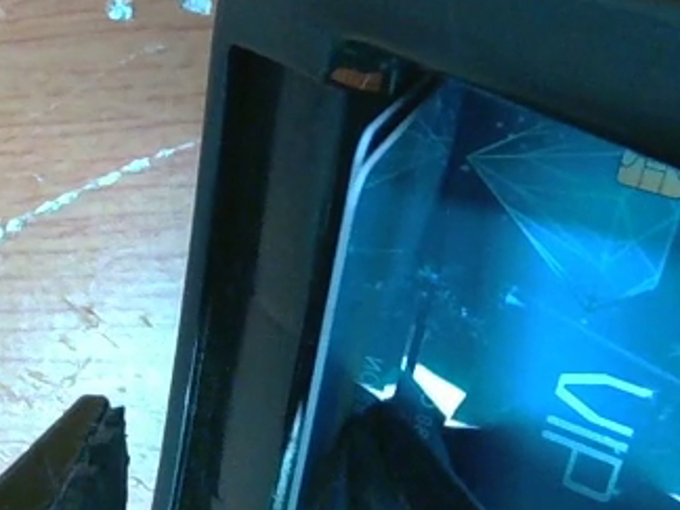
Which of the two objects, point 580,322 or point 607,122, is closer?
point 607,122

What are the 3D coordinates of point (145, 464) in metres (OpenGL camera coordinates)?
(-0.037, -0.039, -0.156)

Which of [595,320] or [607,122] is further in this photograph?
[595,320]

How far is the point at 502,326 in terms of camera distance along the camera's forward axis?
12.0 cm

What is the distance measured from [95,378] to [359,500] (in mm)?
74

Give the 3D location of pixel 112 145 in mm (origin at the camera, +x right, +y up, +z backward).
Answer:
(-37, 18, -131)

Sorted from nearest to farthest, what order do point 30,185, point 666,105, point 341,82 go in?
point 666,105
point 341,82
point 30,185

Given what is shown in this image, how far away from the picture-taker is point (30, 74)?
0.13 m

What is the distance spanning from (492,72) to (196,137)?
75 mm

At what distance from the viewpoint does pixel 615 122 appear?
5.9 centimetres

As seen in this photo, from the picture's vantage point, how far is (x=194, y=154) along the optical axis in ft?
0.43

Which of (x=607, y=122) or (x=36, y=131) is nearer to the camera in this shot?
(x=607, y=122)

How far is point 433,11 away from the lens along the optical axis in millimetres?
66

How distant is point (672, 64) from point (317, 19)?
0.103ft

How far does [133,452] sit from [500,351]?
73 millimetres

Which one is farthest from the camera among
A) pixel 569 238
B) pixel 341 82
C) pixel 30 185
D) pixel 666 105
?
pixel 30 185

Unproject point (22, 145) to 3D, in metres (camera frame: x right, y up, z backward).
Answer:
(-0.053, 0.018, -0.132)

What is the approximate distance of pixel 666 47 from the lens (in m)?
0.06

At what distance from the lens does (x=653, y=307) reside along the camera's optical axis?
116 millimetres

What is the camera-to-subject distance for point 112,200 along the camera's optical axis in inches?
5.31

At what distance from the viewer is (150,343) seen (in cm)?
14.5

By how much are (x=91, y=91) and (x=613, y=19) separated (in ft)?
0.30
